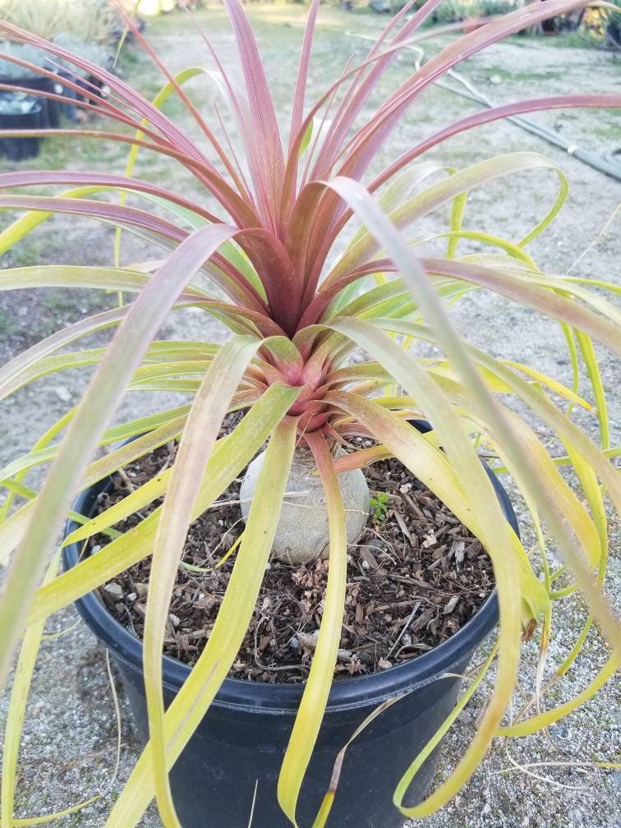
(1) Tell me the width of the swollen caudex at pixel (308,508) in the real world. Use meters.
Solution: roughly 0.085 m
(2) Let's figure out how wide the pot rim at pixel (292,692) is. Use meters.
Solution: roughly 0.228 m
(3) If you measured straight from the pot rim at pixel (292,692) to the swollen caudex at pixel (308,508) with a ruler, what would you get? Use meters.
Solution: roughly 0.126 m
